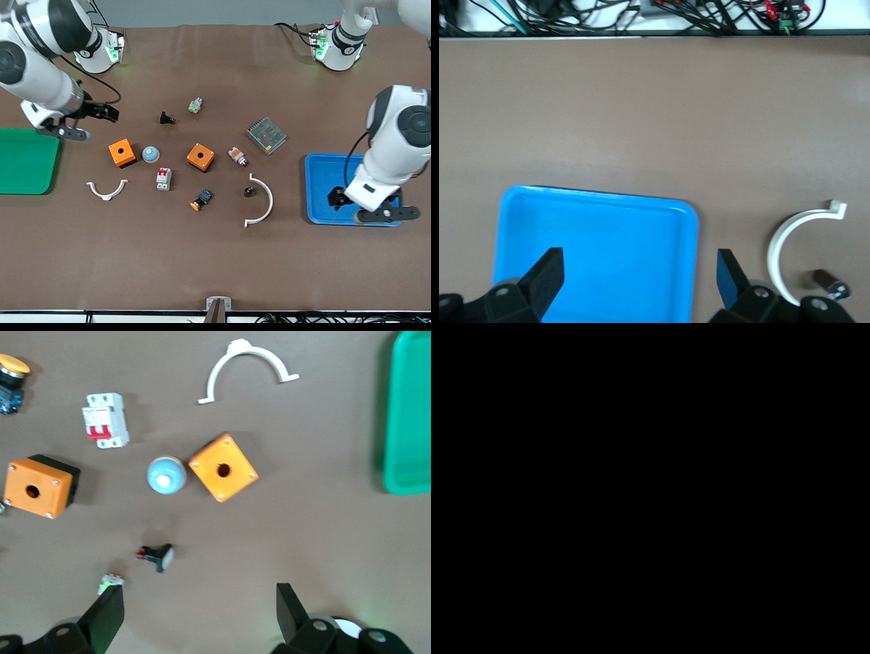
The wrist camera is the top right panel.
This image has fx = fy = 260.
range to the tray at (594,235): 448 millimeters.
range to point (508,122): 470 millimeters.
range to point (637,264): 440 millimeters.
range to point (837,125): 416 millimeters.
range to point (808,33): 431 millimeters.
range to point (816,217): 393 millimeters.
